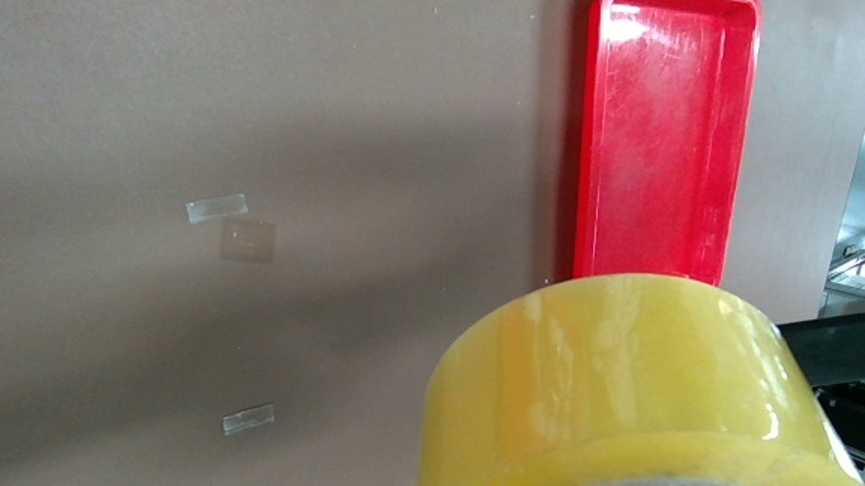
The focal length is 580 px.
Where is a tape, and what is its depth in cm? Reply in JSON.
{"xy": [628, 420], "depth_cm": 10.6}
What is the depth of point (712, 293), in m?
0.136
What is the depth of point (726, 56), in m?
0.583
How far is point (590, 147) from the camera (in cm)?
46.4
